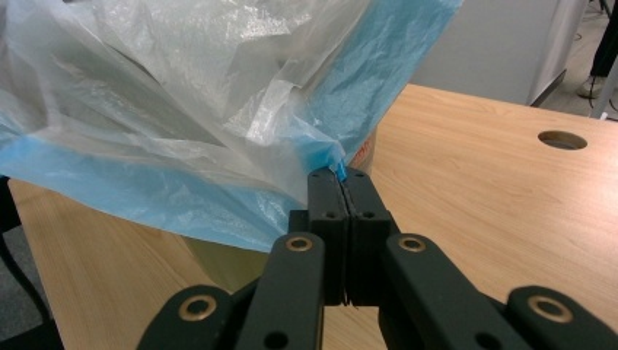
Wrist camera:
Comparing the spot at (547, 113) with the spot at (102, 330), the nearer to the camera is the spot at (102, 330).
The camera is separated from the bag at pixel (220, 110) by 5.7 inches.
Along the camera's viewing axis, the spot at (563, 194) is 12.3 inches out.
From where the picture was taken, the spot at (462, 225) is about 11.5 inches away.
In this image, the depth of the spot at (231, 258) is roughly 11.0 inches.
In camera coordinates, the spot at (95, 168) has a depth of 5.6 inches.
